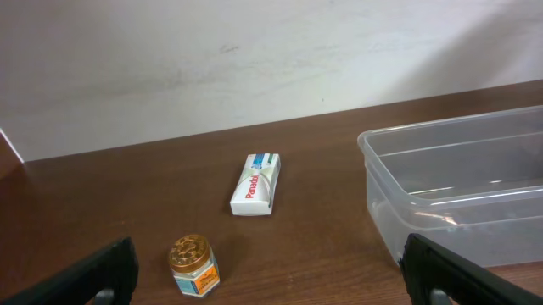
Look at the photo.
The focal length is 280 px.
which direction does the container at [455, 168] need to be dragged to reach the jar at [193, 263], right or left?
left
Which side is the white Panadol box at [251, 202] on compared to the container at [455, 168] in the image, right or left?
left
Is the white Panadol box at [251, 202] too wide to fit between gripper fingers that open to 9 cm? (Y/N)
N.
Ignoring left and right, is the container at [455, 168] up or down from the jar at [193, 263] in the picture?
up
